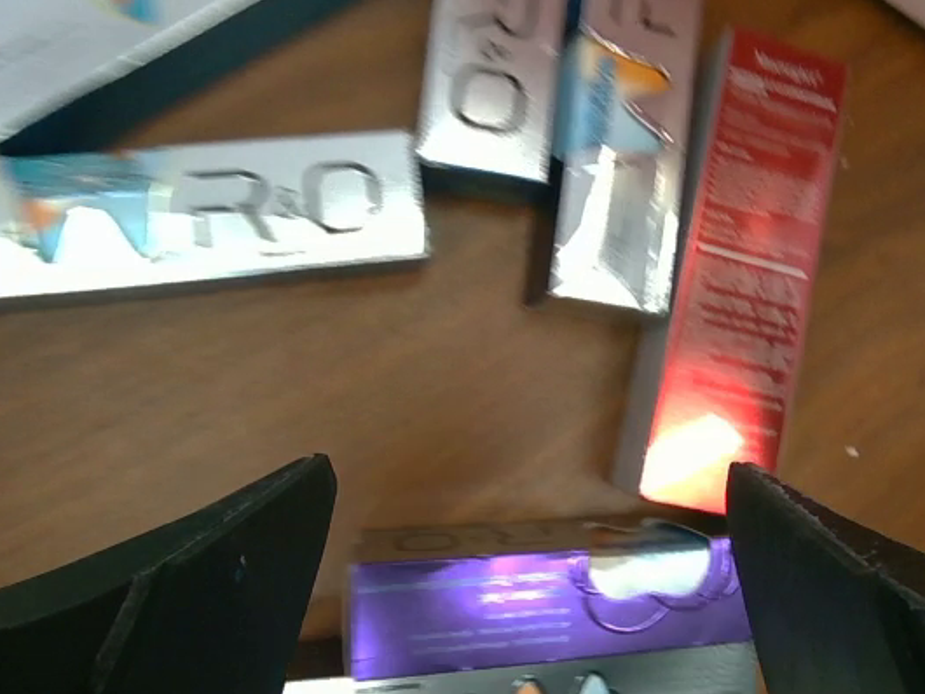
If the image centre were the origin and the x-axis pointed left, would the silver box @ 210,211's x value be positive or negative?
positive
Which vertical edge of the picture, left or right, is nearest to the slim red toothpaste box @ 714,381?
right
